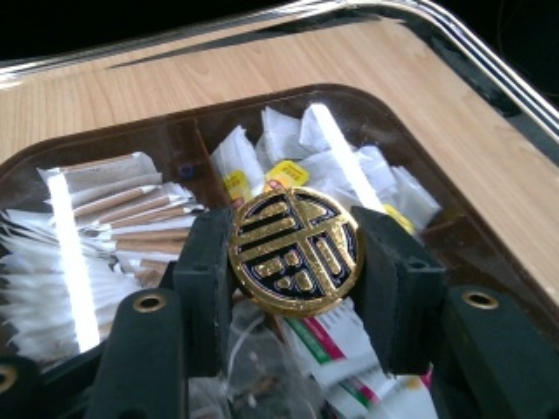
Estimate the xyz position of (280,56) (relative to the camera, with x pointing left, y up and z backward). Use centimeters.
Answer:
(0.0, 15.9, -39.4)

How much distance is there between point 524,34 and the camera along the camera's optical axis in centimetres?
128.5

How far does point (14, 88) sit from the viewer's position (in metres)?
0.33

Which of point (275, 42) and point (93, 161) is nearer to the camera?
point (93, 161)

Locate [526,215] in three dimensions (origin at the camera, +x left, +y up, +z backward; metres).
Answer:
(-0.190, -0.005, -0.303)

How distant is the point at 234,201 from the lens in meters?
0.24

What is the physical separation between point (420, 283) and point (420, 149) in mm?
192

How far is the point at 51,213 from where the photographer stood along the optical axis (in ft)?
0.70

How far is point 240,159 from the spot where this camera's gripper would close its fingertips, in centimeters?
13.9

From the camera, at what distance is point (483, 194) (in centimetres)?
31.1

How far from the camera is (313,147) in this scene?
0.26 metres

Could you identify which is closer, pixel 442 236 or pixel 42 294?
pixel 42 294

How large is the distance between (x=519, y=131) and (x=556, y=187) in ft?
0.24

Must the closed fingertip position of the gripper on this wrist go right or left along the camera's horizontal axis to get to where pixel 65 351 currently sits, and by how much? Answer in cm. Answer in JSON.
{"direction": "left", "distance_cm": 9.6}

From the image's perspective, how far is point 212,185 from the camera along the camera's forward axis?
0.23 metres

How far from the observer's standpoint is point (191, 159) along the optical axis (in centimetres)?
24.7

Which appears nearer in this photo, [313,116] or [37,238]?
[37,238]

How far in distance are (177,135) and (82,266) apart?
10.4 cm

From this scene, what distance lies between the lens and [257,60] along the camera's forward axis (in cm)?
38.7

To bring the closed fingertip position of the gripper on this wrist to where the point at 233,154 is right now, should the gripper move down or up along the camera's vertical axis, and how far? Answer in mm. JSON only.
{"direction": "up", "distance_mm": 42}

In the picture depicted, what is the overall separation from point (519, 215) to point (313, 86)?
0.616ft

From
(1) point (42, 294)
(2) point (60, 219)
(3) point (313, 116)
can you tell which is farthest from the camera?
(3) point (313, 116)

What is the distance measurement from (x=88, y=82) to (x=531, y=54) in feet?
4.80

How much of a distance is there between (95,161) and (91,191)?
2.1 cm

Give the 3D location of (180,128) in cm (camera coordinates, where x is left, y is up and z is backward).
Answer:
(6.5, 5.3, -24.6)

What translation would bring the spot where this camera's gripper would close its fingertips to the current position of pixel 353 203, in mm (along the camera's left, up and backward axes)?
(-40, 10, -108)

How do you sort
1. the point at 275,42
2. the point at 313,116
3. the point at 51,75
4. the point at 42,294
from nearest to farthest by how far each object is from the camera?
the point at 42,294 → the point at 313,116 → the point at 51,75 → the point at 275,42
